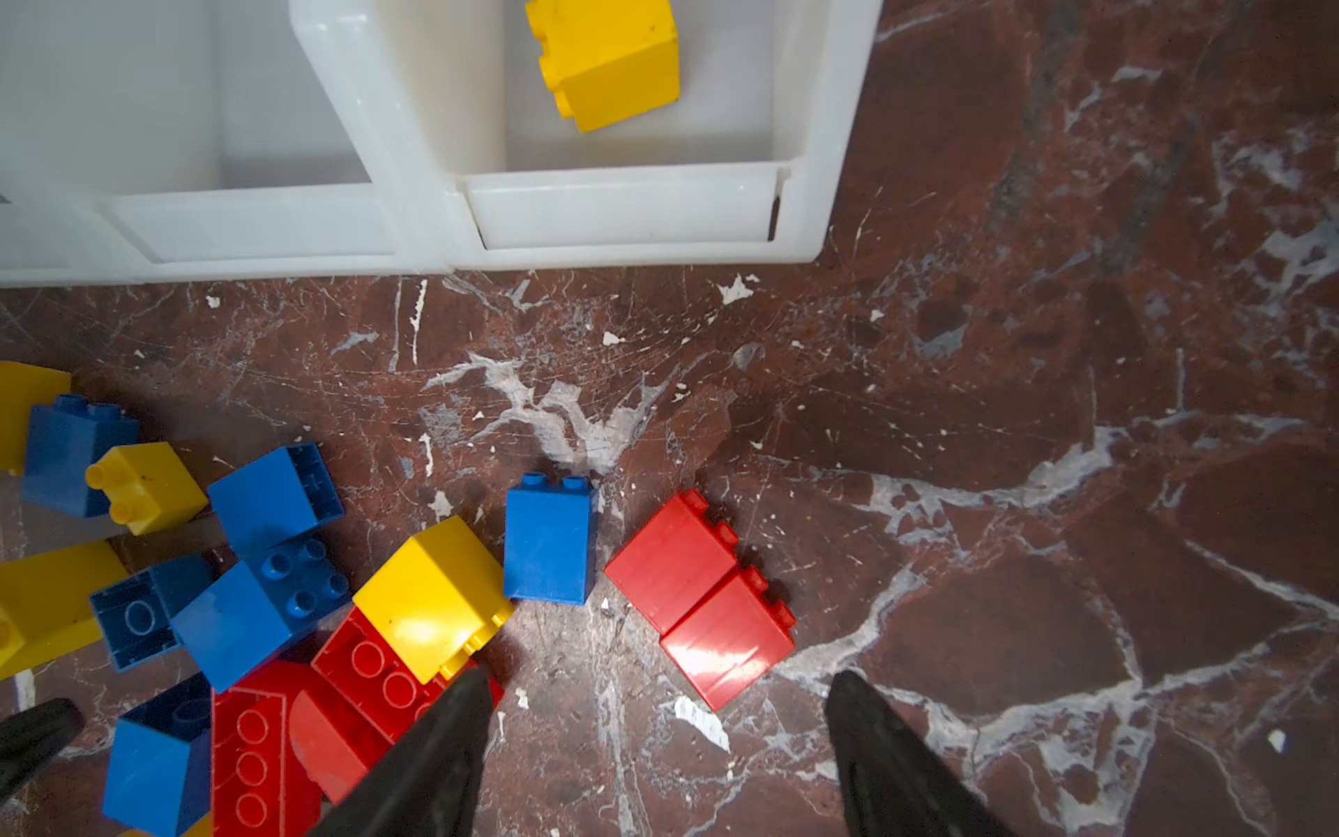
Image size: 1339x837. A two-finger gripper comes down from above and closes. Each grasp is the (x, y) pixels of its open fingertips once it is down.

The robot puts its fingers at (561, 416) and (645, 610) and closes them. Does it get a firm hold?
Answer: No

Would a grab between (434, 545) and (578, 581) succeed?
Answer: No

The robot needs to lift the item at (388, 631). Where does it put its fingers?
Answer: [[469, 491], [540, 635]]

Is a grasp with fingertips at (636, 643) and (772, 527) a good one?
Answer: Yes

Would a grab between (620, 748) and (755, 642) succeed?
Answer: No

